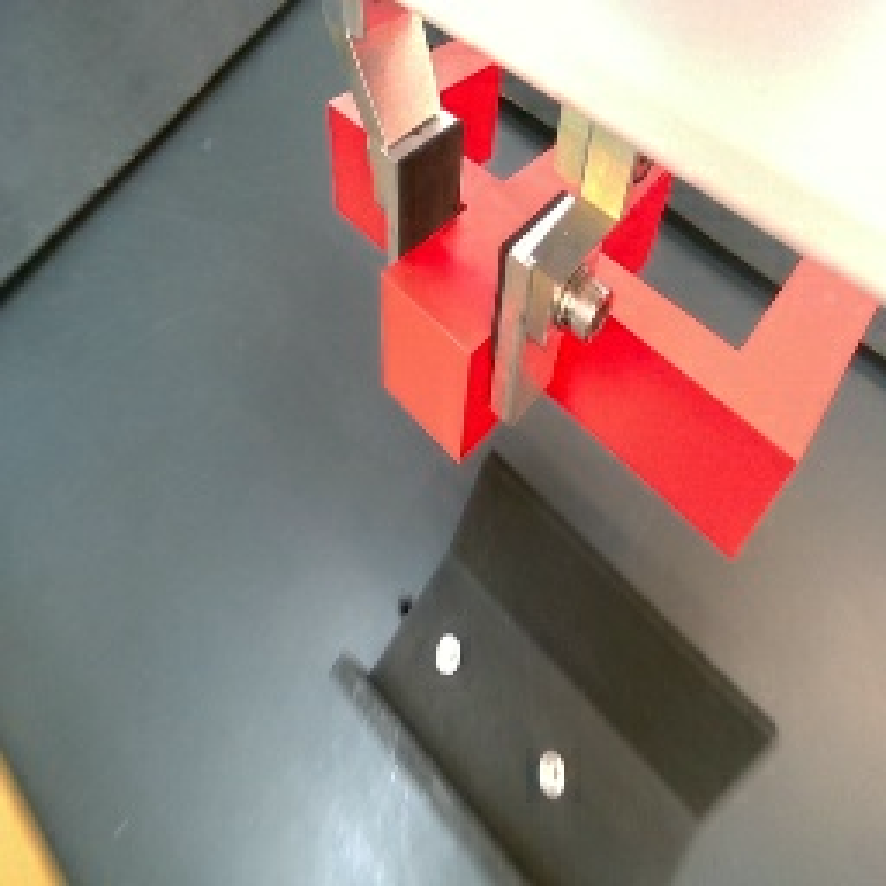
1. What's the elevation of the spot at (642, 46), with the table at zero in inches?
Its height is 7.4 inches.
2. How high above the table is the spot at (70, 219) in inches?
Its height is 0.0 inches.
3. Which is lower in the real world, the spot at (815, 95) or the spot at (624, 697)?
The spot at (624, 697) is lower.
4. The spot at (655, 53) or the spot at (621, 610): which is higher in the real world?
It's the spot at (655, 53).
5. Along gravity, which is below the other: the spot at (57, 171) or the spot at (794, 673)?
It's the spot at (794, 673).
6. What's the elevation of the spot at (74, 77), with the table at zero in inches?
Its height is 1.5 inches.
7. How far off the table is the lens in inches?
The camera is at 9.2 inches.
